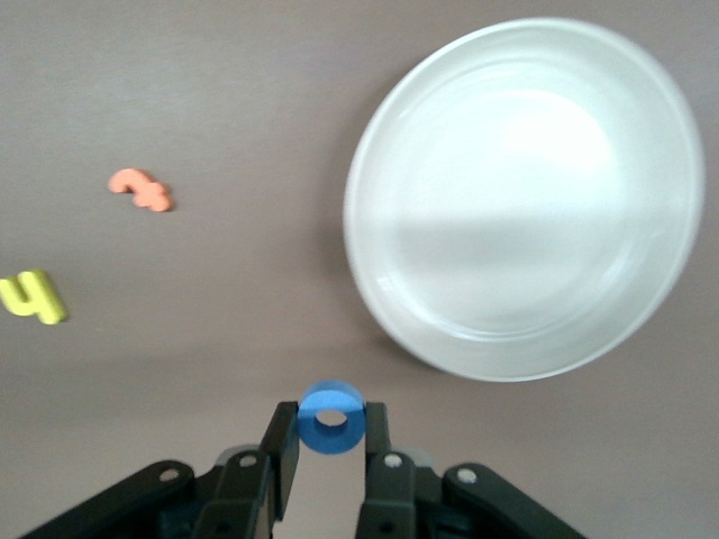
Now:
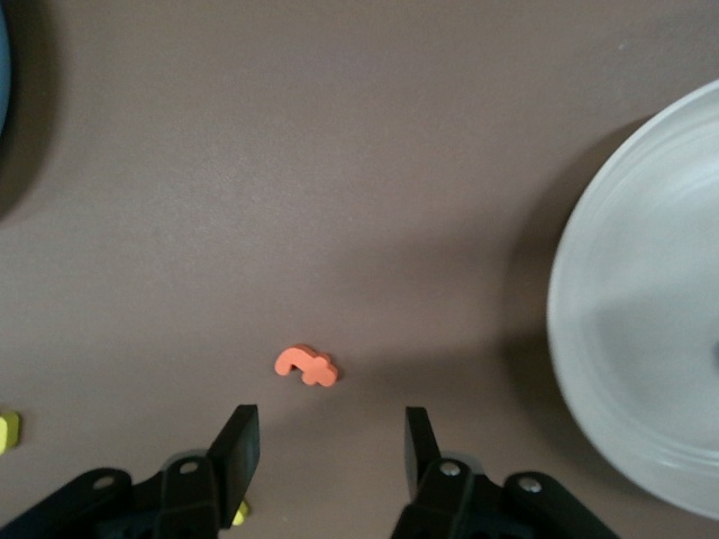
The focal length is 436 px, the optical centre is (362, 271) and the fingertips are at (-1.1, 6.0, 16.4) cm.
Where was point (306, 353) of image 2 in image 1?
[141, 178]
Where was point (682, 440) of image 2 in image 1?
[445, 318]
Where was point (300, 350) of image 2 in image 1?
[136, 174]
